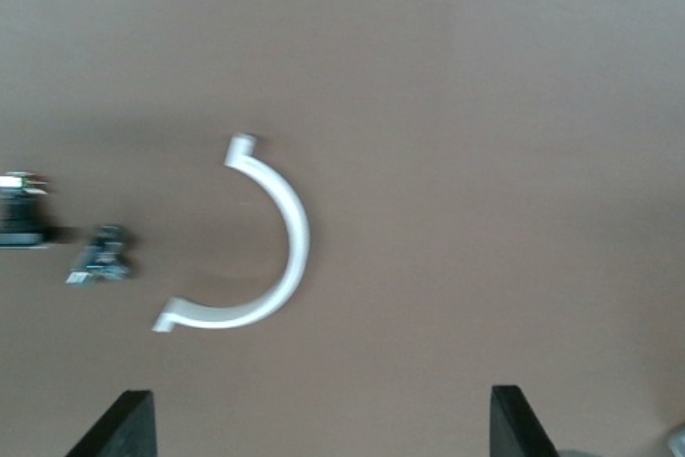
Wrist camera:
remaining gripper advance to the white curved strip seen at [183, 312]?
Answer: Approximately 34.6 centimeters
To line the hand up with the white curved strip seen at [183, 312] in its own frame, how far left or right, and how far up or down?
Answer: 15.3 centimeters to the left, 8.3 centimeters down
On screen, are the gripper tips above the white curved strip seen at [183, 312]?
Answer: No
